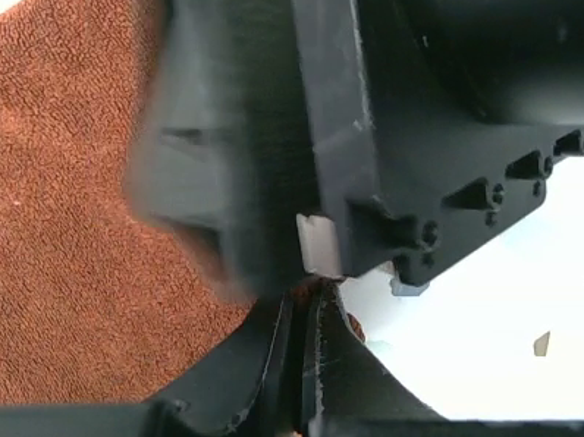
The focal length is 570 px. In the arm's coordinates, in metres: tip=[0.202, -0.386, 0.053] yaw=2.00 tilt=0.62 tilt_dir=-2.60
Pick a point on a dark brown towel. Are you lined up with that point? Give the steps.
Dark brown towel: pixel (11, 283)
Spot straight below the gripper: (316, 248)
Error right in the image ~ -0.102 m
Error up in the image ~ -0.014 m
Image right, in the arm's axes = (cos(yaw), sin(yaw)) = (cos(2.00), sin(2.00)) = (-0.416, 0.909)
Image up, in the arm's axes = (-sin(yaw), cos(yaw)) = (-0.909, -0.416)
Move = error right * image right + error up * image up = -0.102 * (-0.416, 0.909) + (-0.014) * (-0.909, -0.416) = (0.055, -0.087) m
Goal = tip + move = (0.202, -0.386) + (0.055, -0.087) = (0.257, -0.473) m
Distance to move = sqrt(0.055**2 + (-0.087)**2) = 0.103 m
Lined up (within 0.02 m)? 0.103 >= 0.02, so no
